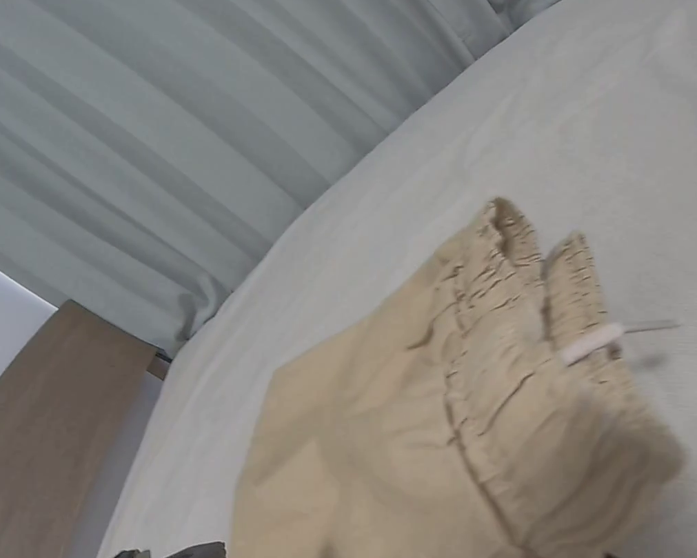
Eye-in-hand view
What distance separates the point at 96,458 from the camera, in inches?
Approximately 32.8 in.
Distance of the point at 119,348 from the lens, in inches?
Its depth is about 45.3 in.
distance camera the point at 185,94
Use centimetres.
It's roughly 90.6 cm from the lens.
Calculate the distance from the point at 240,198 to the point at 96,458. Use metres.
It's about 0.850 m.
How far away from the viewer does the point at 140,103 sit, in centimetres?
About 89.3 cm from the camera.
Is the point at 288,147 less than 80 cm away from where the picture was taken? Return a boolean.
False
